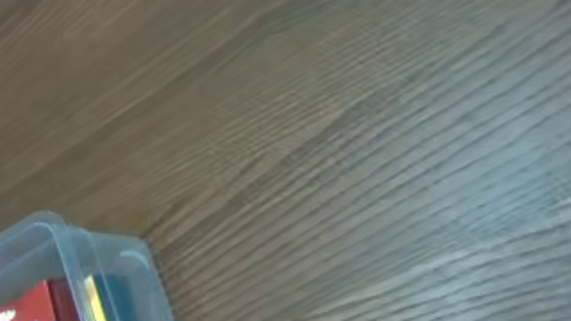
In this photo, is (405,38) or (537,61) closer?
(537,61)

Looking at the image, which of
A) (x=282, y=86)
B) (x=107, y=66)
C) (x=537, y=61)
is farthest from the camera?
(x=107, y=66)

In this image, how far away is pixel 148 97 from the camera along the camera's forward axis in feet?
1.608

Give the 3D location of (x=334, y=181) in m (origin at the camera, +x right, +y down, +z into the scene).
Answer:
(0.035, 0.015, 0.406)

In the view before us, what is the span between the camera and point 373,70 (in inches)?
15.99

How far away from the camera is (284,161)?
426 mm

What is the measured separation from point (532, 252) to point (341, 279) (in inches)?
4.92

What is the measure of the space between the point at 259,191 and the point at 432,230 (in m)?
0.131

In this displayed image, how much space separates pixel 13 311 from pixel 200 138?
0.615 feet

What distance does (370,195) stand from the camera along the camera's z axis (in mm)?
393

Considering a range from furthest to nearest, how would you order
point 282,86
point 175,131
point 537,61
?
point 175,131
point 282,86
point 537,61

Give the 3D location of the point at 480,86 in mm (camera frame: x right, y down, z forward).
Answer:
(127, -48, 371)

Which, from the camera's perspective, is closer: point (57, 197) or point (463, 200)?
point (463, 200)

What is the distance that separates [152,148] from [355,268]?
0.653ft

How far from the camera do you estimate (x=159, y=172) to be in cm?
47.4

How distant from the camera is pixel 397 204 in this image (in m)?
0.384

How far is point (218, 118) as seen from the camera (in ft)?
1.500

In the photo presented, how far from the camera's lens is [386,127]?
395 millimetres

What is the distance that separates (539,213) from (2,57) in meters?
0.506

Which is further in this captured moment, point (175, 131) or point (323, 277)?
point (175, 131)

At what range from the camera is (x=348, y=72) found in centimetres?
41.4

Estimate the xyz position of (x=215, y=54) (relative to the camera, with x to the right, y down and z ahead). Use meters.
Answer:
(-0.055, -0.084, 0.467)

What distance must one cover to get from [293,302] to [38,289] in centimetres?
18.3
